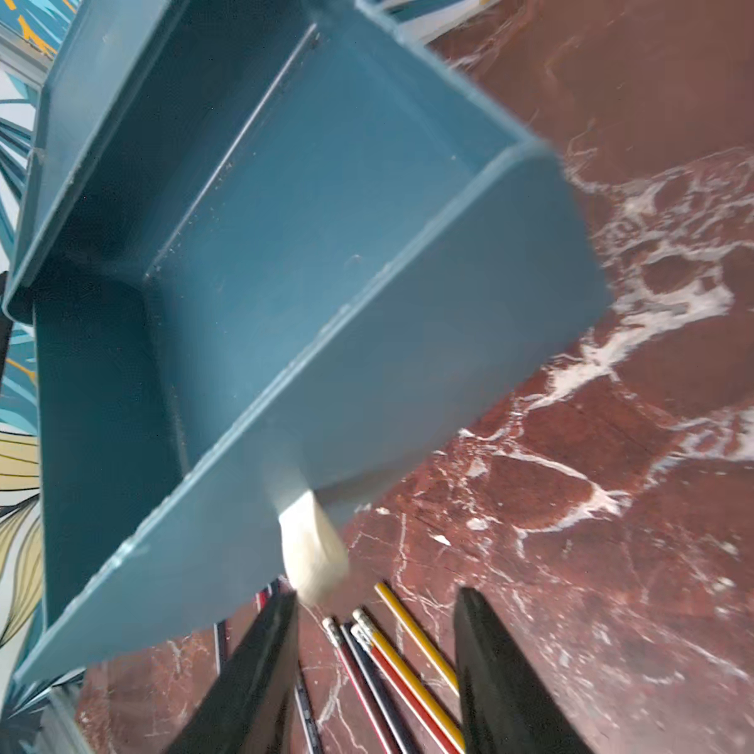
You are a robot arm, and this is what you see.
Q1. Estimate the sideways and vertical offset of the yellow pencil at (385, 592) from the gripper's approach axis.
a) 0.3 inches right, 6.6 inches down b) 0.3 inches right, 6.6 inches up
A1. a) 0.3 inches right, 6.6 inches down

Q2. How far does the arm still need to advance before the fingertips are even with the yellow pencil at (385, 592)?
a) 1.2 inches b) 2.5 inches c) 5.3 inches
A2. c) 5.3 inches

